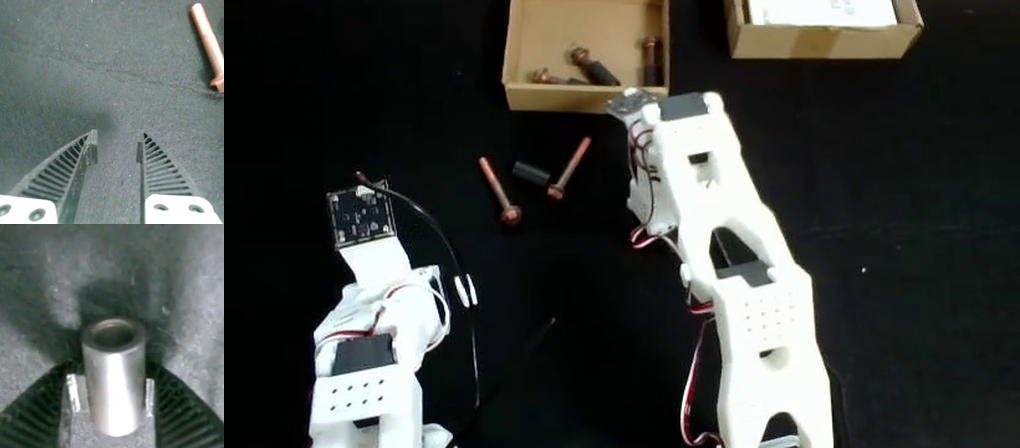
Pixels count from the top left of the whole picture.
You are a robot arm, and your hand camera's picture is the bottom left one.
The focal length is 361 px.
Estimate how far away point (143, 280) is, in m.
0.116
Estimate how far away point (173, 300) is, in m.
0.120
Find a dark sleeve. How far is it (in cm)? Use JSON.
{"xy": [112, 373], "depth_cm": 11.1}
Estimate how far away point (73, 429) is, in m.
0.160
